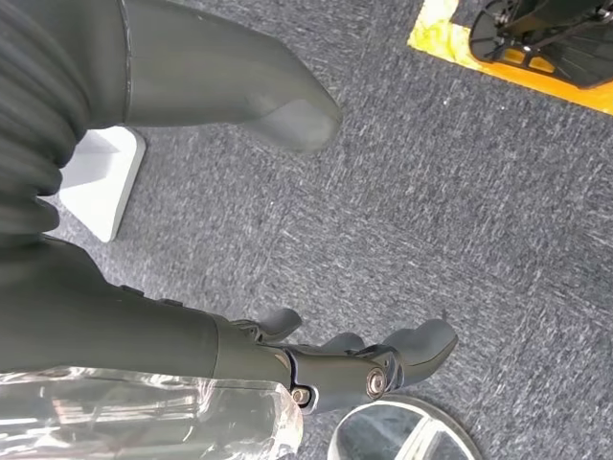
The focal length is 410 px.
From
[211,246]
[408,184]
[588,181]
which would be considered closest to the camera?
[588,181]

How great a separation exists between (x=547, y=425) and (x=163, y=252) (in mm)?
955

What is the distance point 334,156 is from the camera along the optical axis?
2.821ft

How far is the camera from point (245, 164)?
3.211 feet

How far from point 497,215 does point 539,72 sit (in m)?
0.245

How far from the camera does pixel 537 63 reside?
64.8cm

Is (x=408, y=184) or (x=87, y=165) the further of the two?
(x=87, y=165)

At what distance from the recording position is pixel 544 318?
0.663 meters

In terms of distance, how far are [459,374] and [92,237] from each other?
108.6 centimetres

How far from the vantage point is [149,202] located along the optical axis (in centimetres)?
114.3

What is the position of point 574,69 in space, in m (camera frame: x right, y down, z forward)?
(0.422, -0.254, 0.614)

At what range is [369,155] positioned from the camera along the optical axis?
82.0 cm

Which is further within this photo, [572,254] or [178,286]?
[178,286]

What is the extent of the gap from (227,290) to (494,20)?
0.790m

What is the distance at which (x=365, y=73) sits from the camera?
2.687 feet

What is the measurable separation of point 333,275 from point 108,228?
0.691 meters

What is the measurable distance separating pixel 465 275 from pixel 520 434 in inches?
11.61

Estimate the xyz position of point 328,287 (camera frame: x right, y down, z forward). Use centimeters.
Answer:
(4.8, 12.2, 87.8)

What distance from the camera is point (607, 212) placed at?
61.1cm

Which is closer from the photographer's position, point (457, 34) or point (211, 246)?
point (457, 34)

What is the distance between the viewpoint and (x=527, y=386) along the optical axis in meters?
0.680

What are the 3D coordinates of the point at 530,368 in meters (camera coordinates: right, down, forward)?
(0.388, 0.241, 0.677)

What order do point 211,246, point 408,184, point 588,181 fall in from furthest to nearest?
point 211,246 → point 408,184 → point 588,181
